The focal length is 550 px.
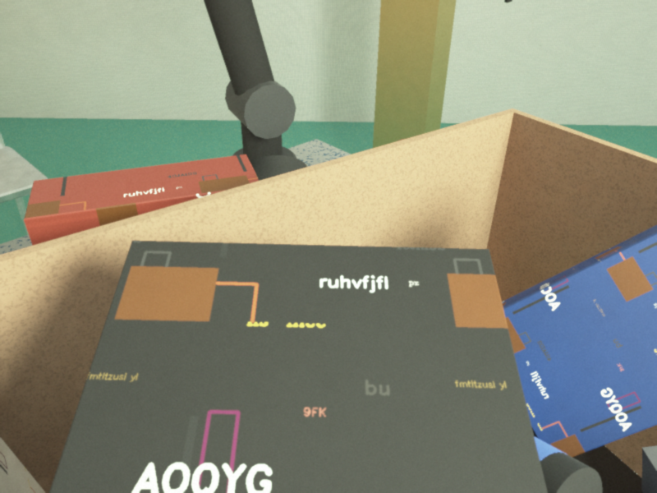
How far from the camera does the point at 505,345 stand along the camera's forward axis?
229 millimetres

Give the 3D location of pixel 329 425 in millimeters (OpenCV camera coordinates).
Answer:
(0, 67, 204)

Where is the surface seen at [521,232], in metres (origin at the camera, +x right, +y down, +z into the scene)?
(0.188, -0.014, 0.532)

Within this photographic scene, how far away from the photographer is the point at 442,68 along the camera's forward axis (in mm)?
2162

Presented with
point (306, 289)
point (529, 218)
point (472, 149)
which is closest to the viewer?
point (306, 289)

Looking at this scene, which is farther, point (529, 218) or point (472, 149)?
point (529, 218)

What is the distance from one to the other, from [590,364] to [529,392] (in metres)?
0.038

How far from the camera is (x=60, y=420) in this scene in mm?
363

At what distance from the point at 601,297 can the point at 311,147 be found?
72.7 cm

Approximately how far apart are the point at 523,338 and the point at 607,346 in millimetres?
44

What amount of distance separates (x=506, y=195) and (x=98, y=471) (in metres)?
0.445

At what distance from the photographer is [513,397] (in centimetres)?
21.3

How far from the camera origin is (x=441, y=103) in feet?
7.404

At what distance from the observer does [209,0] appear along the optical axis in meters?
0.698

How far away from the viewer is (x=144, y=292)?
24.2 centimetres

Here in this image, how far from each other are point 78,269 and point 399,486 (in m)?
0.227

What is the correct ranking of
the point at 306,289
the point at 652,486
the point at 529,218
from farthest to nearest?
the point at 529,218 > the point at 652,486 > the point at 306,289

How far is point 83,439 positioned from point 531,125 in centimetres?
43.1

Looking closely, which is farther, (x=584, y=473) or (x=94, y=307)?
(x=94, y=307)

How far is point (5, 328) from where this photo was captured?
1.023ft

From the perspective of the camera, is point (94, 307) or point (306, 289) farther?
point (94, 307)

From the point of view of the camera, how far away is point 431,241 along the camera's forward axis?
0.514 m

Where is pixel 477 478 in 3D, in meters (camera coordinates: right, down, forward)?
(0.053, 0.082, 0.193)
